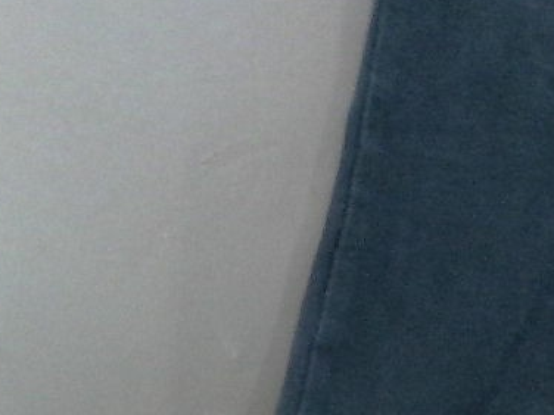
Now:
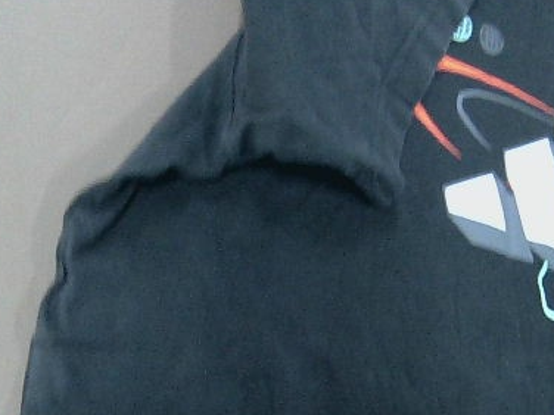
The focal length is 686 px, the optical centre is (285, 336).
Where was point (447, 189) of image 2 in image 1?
out of view
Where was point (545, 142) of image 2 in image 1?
out of view
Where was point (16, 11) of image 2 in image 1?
out of view
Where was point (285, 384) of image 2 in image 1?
out of view
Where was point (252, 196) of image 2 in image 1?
out of view
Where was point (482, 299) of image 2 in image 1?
out of view
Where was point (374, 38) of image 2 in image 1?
out of view
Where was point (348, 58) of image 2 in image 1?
out of view
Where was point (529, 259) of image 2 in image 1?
out of view
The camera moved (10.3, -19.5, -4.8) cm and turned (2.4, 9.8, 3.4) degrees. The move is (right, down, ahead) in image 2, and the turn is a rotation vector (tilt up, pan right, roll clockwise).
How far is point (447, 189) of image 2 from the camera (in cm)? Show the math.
In image 1: out of view, so can't triangulate
Depth by eye ≈ 33.7 cm
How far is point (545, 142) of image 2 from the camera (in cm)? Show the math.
In image 1: out of view, so can't triangulate
Depth by eye ≈ 36.1 cm
